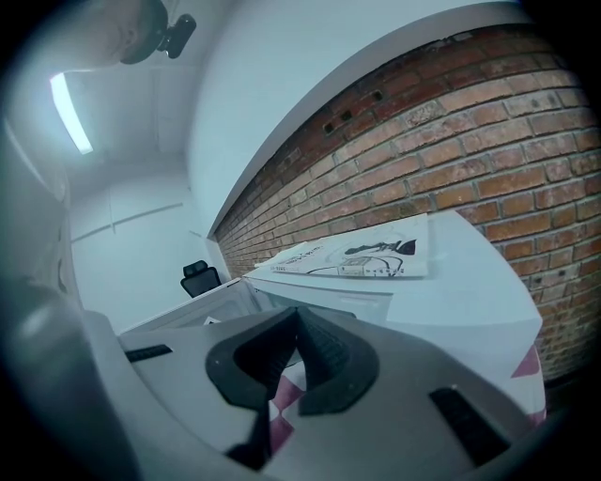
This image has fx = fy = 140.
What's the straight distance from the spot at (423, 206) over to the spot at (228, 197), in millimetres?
1051mm
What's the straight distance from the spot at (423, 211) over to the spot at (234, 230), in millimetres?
1478mm
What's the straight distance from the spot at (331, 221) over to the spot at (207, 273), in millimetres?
1959mm
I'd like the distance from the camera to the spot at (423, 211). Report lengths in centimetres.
32.1cm
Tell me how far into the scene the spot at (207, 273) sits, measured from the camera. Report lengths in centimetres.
175.6cm
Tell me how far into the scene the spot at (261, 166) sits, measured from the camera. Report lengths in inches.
26.5in
